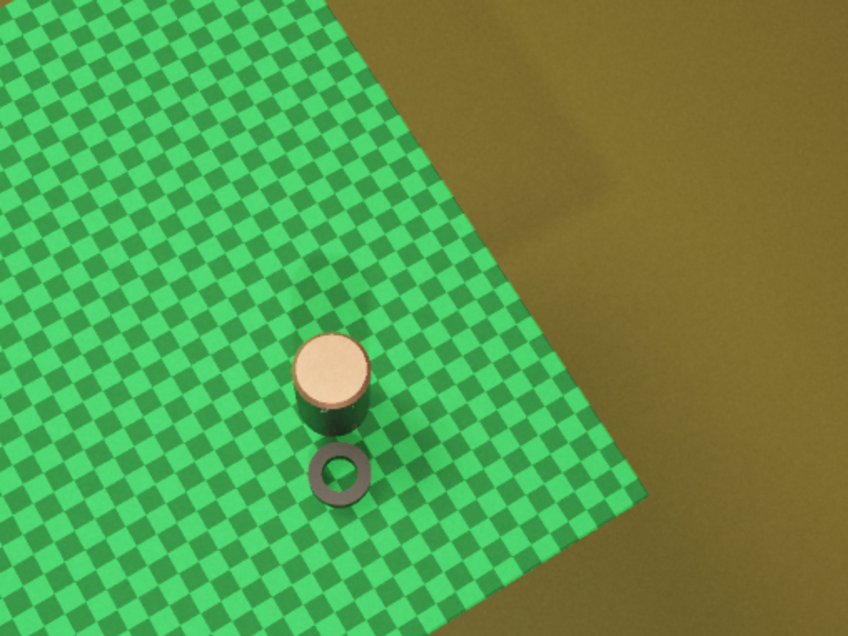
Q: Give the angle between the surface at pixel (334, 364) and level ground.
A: 0°.
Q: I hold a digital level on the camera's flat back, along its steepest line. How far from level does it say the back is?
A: 17°.
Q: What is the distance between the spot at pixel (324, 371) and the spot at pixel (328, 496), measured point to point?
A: 0.135 meters.
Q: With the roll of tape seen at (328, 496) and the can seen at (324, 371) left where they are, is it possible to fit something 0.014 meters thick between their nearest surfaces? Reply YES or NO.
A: NO.
